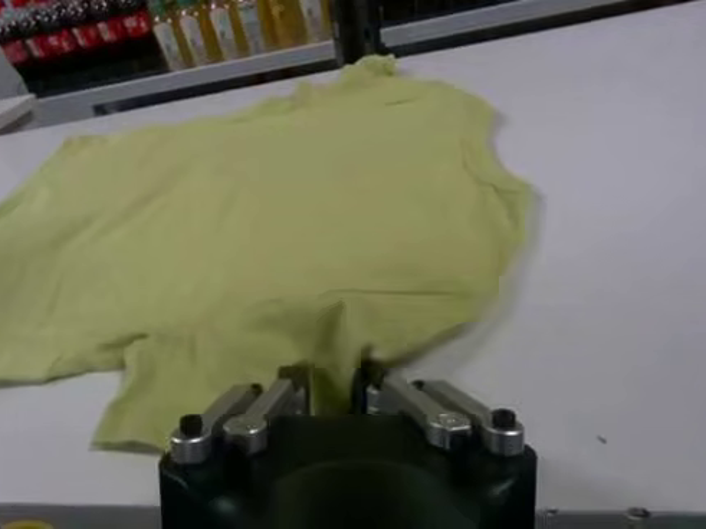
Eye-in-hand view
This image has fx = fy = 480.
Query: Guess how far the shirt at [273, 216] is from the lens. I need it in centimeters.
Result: 36.2 centimeters.
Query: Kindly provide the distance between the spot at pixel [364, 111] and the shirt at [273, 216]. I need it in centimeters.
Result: 18.6 centimeters.
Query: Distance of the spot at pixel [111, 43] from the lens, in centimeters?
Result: 112.6 centimeters.
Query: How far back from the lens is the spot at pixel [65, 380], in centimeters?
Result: 27.2 centimeters.
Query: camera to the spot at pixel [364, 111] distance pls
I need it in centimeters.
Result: 48.6 centimeters.
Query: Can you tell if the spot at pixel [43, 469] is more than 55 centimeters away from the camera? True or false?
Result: False.
